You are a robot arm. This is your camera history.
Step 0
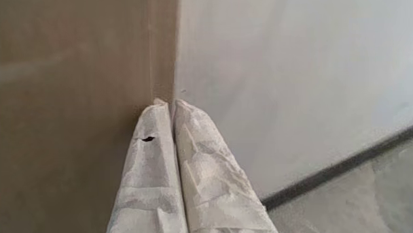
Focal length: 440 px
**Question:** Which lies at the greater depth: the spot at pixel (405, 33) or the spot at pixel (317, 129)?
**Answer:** the spot at pixel (317, 129)

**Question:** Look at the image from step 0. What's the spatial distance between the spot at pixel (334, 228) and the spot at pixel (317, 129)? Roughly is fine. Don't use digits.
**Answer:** twenty-five centimetres

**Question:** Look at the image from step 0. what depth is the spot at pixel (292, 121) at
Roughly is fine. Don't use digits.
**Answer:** sixty-two centimetres

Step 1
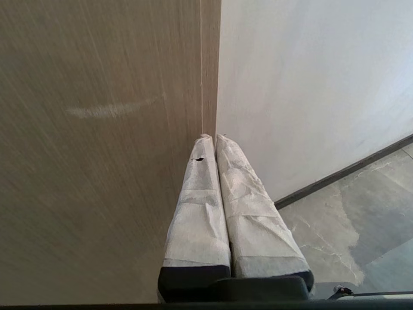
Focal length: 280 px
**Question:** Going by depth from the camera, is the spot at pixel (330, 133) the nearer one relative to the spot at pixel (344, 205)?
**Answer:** yes

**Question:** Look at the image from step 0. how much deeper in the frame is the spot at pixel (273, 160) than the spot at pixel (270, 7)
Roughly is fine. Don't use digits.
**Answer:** twenty-nine centimetres

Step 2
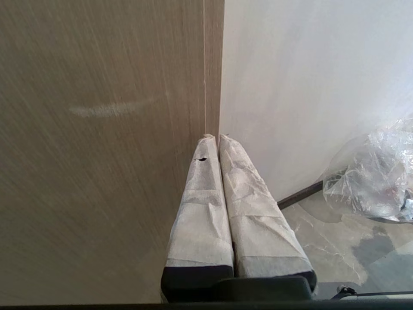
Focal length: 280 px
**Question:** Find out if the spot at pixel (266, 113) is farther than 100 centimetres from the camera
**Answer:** no

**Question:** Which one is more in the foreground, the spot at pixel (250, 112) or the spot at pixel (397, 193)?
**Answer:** the spot at pixel (250, 112)

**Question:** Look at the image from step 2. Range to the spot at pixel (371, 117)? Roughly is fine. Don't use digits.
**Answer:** sixty-seven centimetres

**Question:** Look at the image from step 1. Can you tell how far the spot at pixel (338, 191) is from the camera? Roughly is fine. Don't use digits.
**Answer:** eighty-eight centimetres

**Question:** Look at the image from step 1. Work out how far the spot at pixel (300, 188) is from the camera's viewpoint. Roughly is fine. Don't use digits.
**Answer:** eighty-four centimetres

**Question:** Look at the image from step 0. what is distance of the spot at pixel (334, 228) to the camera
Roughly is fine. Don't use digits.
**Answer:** eighty-four centimetres

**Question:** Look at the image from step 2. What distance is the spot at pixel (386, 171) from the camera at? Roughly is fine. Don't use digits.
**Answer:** sixty-eight centimetres

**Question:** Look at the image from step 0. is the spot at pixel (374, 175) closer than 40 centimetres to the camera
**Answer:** no

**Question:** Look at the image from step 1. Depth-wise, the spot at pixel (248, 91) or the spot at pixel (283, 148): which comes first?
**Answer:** the spot at pixel (248, 91)

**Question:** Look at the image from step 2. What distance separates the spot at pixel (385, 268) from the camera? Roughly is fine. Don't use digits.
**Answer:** seventy-four centimetres

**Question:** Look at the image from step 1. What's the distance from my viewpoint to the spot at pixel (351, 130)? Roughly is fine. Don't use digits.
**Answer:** sixty-nine centimetres

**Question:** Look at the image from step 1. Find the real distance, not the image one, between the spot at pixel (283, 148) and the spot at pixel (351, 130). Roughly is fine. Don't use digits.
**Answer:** twenty-two centimetres

